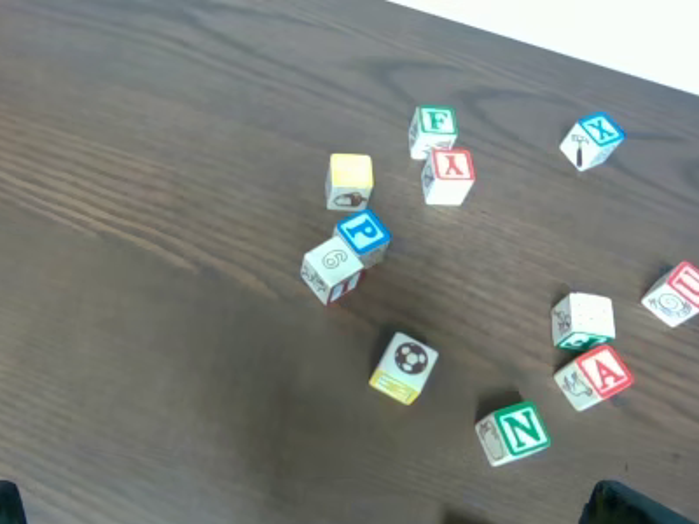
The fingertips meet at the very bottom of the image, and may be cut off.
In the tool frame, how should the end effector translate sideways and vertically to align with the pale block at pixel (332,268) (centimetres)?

Right: 2.2cm, then down: 6.7cm

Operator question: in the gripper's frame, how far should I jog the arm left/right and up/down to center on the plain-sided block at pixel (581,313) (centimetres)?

Right: 19.0cm, then down: 9.5cm

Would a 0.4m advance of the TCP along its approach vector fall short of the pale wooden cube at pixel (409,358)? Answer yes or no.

No

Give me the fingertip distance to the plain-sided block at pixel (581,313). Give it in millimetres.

Roughly 347mm

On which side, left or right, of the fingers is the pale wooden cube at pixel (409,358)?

Right

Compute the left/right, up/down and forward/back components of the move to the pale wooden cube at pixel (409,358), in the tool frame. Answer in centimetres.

Right: 6.9cm, then down: 10.9cm, then forward: 23.7cm

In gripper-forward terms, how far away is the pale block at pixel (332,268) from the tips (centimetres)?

Roughly 28.5cm

